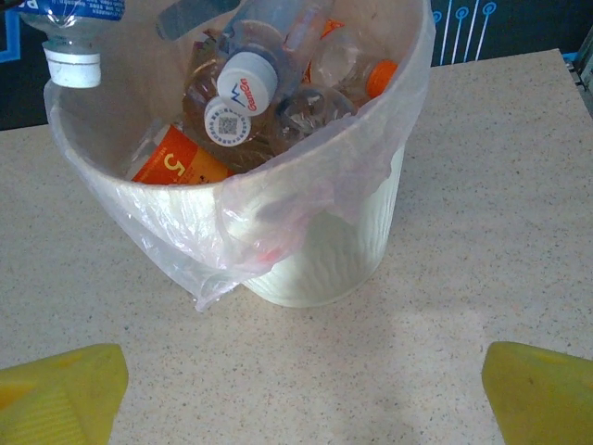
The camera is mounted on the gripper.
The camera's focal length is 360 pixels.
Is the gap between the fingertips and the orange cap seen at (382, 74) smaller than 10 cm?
no
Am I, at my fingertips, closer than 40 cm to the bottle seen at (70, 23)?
yes
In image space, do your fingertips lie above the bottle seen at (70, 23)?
no
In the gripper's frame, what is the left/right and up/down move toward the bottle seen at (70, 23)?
left: 13.6 cm; up: 8.6 cm
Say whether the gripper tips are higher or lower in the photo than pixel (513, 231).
lower
